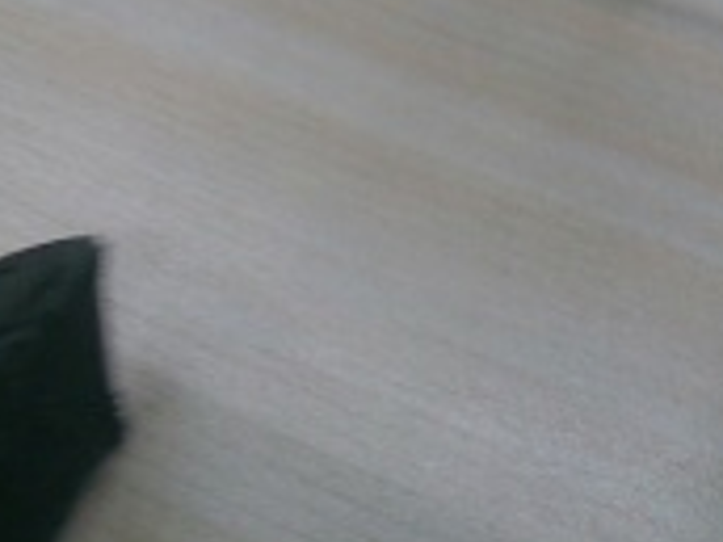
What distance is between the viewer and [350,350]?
10.8 centimetres

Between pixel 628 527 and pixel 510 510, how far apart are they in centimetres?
1.3

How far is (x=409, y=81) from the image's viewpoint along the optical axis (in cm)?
12.4

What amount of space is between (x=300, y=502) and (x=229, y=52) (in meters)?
0.062

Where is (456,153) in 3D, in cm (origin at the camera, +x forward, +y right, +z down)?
(11.9, 1.2, -1.6)

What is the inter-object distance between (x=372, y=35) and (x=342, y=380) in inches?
1.98

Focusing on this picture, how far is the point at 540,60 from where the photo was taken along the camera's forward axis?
0.408ft

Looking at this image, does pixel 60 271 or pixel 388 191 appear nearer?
pixel 60 271

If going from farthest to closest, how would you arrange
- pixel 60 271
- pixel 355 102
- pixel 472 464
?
pixel 355 102 > pixel 472 464 > pixel 60 271

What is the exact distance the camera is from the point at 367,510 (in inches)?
3.95

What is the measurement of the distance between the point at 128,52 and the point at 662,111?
7.4 centimetres

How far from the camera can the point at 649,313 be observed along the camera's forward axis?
10.9 cm

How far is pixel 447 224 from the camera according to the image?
11.4 centimetres

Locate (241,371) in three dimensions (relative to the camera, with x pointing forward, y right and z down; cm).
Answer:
(10.7, -1.4, 1.1)

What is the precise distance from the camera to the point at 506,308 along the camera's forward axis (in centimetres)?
10.9

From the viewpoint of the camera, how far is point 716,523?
0.098 metres

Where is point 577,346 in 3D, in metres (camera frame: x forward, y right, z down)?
(0.107, 0.025, 0.009)

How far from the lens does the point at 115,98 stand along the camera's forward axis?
12.4 centimetres

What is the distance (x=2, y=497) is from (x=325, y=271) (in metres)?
0.051

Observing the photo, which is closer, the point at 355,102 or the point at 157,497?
the point at 157,497

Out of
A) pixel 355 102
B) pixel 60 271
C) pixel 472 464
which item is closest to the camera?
pixel 60 271

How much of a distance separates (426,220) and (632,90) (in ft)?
0.114

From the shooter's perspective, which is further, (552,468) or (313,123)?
(313,123)
